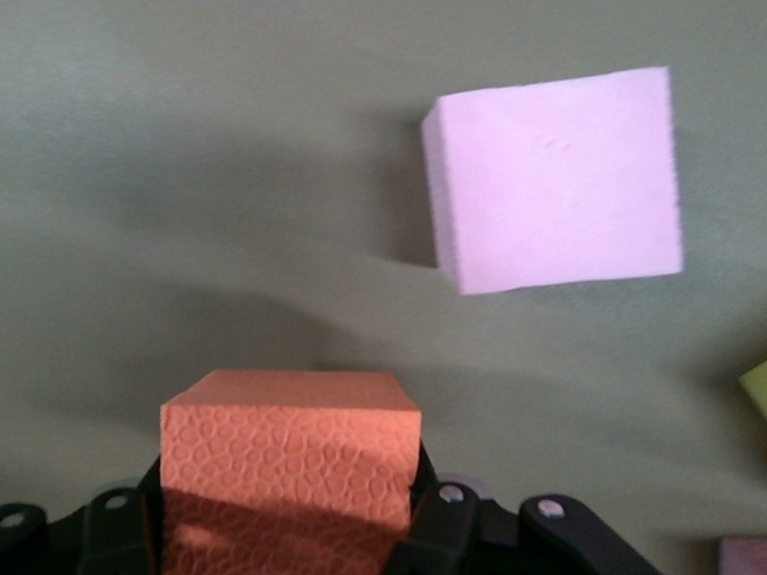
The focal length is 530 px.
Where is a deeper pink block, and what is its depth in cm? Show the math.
Location: (554, 178)
Opposite edges: (544, 84), (564, 283)
Apparent span = sqrt((564 - 544)^2 + (283 - 84)^2) = 200 px
Actual span ≈ 5.8 cm
Distance from the camera = focal length * actual span / apparent span = 530 * 5.8 / 200 = 15.4 cm
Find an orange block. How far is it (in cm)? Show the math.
Location: (289, 471)
Opposite edges: (162, 473), (414, 473)
Apparent span = 414 - 162 = 252 px
Actual span ≈ 5.7 cm
Distance from the camera = focal length * actual span / apparent span = 530 * 5.7 / 252 = 12.0 cm
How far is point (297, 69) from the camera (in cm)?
21.4
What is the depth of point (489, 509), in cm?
11.5
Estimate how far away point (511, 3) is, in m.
0.20
